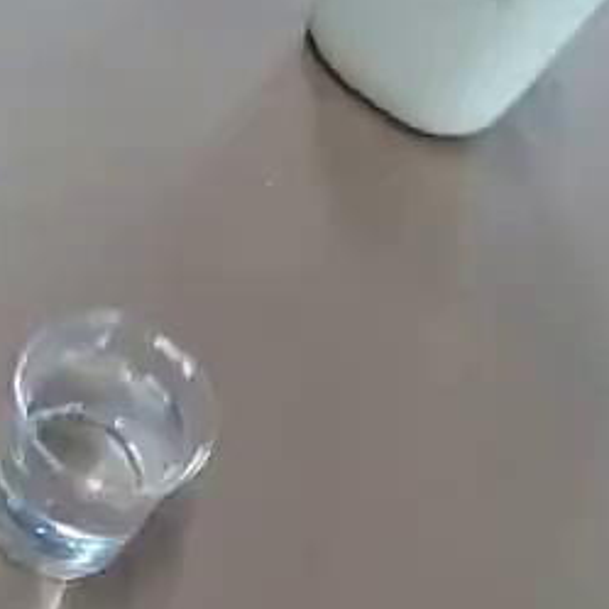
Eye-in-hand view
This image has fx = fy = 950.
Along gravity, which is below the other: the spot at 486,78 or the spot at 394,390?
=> The spot at 394,390.
